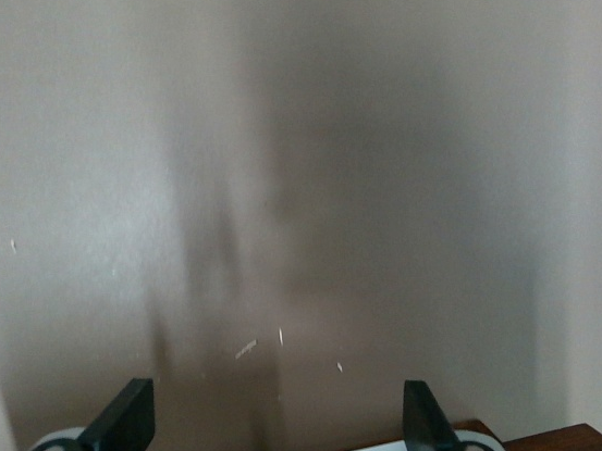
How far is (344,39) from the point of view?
26.0 cm

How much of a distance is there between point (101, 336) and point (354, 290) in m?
0.164

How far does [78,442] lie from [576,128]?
1.102 ft

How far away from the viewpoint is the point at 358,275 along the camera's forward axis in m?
0.283

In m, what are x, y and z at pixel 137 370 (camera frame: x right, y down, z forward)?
(-0.105, 0.093, 0.269)

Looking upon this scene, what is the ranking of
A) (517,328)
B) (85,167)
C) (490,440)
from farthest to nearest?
(517,328), (490,440), (85,167)

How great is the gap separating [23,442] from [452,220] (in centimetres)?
31.3

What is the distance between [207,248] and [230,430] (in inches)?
5.03

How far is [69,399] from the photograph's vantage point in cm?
26.4

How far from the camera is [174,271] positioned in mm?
263

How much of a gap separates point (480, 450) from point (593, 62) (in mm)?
296

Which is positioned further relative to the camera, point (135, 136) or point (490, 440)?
point (490, 440)

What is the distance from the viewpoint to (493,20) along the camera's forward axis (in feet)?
0.895

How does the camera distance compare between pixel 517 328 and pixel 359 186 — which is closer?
pixel 359 186

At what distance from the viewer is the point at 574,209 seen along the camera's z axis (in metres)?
0.301

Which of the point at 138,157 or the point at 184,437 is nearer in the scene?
the point at 138,157

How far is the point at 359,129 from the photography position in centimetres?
26.9

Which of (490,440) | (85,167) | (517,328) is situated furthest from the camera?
(517,328)

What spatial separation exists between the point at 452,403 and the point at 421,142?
0.631 feet

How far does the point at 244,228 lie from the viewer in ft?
0.874

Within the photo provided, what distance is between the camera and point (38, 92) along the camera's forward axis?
23.6cm

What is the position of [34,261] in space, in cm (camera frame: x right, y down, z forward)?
(-15.8, 2.1, 24.9)

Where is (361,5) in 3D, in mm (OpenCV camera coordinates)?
(37, -135, 258)
